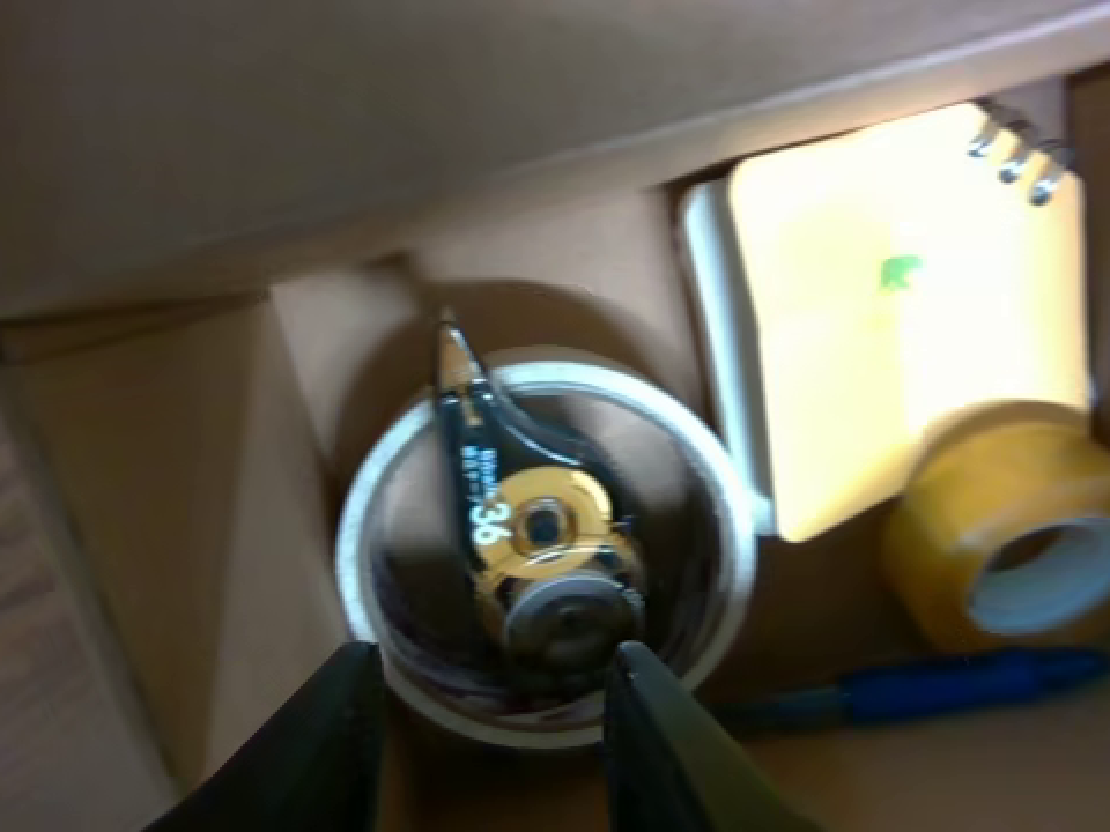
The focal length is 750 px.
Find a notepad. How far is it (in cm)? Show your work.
Position in the image: (886, 239)
Endpoints: (711, 365), (1082, 269)
Size in the image = sqrt((1082 - 711)^2 + (365 - 269)^2) = 383 px
Actual size ≈ 8.1 cm
Distance = focal length * actual size / size in the image = 750 * 8.1 / 383 = 15.9 cm
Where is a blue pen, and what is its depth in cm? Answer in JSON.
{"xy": [1020, 673], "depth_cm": 16.2}
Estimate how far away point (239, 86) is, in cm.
7.5
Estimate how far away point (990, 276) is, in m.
0.16
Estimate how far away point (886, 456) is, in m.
0.16
